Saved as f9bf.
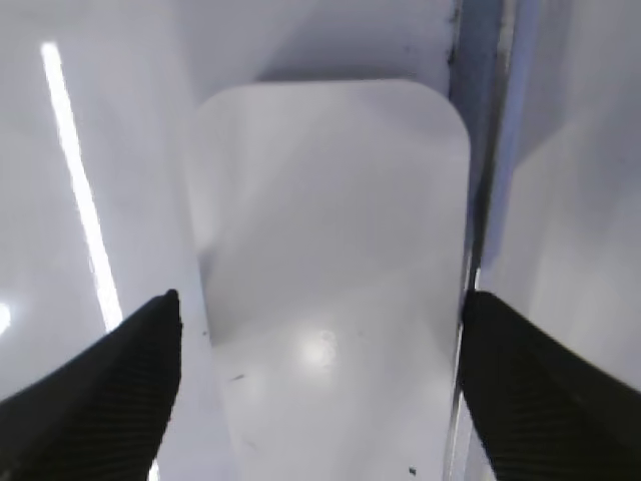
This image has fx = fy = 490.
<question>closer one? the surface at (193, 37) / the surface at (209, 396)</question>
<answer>The surface at (193, 37)</answer>
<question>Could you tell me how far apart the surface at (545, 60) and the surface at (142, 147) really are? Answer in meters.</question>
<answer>Approximately 0.110 metres</answer>
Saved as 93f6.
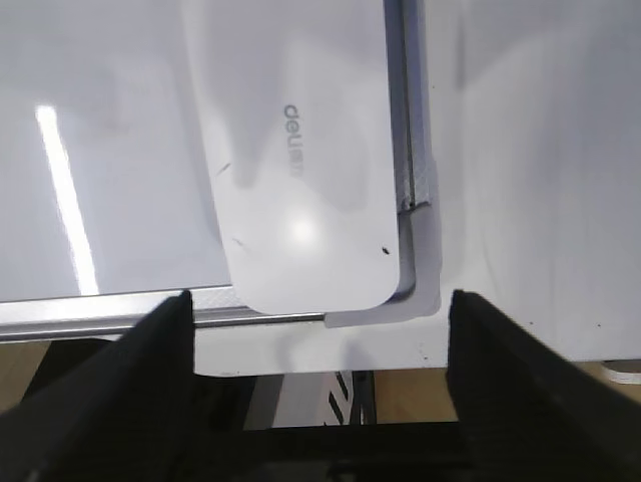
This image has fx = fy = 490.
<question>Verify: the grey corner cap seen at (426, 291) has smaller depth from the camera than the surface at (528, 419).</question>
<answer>No</answer>
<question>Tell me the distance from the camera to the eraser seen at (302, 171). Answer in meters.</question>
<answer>Approximately 0.164 metres</answer>
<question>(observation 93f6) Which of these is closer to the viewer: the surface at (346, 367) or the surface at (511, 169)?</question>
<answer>The surface at (511, 169)</answer>
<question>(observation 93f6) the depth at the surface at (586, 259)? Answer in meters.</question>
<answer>Approximately 0.212 metres</answer>
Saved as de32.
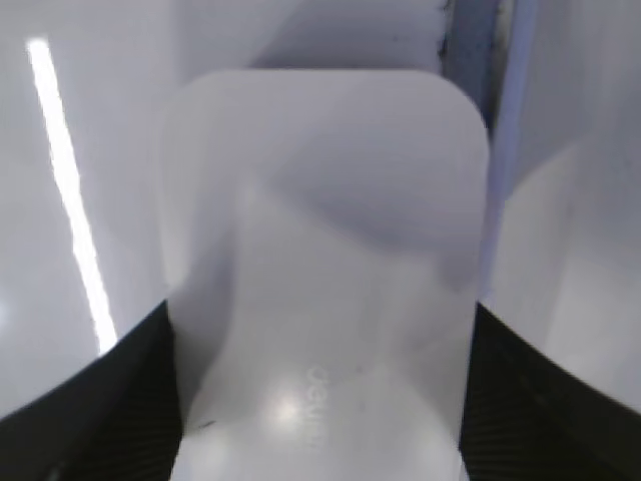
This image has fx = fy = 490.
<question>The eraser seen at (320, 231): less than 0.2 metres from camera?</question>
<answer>Yes</answer>
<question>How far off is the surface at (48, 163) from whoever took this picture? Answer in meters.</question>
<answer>Approximately 0.132 metres</answer>
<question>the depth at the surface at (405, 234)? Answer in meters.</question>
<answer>Approximately 0.093 metres</answer>
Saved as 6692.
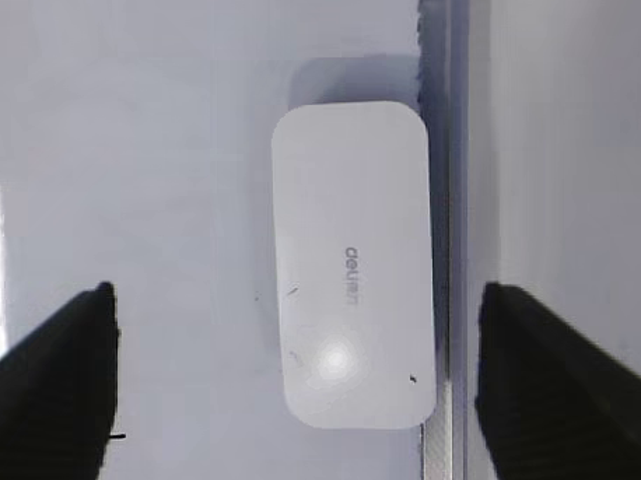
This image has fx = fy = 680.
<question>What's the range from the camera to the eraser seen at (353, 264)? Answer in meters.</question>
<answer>Approximately 0.289 metres</answer>
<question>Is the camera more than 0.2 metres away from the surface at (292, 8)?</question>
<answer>Yes</answer>
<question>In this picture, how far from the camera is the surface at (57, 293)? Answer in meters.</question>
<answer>Approximately 0.320 metres</answer>
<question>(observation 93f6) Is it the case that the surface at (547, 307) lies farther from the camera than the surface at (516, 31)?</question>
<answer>Yes</answer>
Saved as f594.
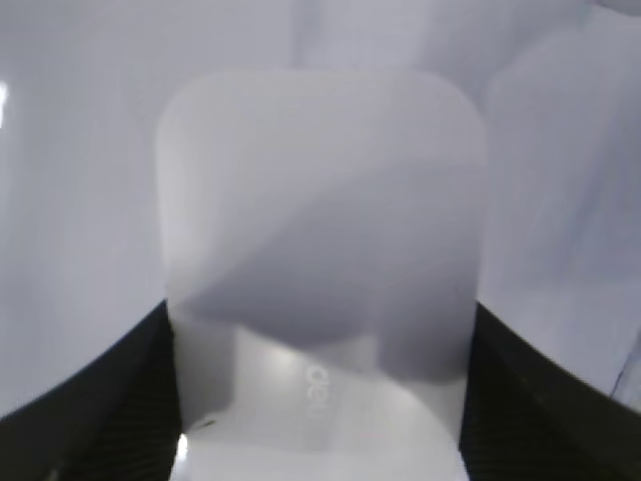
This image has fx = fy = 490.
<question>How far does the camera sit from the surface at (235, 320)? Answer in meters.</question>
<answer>Approximately 0.099 metres</answer>
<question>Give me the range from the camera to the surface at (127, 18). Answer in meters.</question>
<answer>Approximately 0.185 metres</answer>
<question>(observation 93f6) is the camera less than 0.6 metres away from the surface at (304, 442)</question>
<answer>Yes</answer>
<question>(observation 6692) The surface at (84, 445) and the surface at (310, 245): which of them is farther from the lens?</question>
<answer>The surface at (310, 245)</answer>
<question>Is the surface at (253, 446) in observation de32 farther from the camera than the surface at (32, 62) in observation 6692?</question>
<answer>No</answer>
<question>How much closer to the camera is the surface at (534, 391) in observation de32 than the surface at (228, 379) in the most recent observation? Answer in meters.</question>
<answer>0.025 metres</answer>
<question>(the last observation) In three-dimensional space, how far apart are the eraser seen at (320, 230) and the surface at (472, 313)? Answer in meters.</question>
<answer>Approximately 0.035 metres</answer>
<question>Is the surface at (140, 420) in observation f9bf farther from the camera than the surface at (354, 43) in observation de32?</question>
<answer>No</answer>
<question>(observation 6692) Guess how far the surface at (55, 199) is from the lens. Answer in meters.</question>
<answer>Approximately 0.311 metres</answer>
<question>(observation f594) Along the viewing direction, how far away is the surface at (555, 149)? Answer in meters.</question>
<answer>Approximately 0.199 metres</answer>
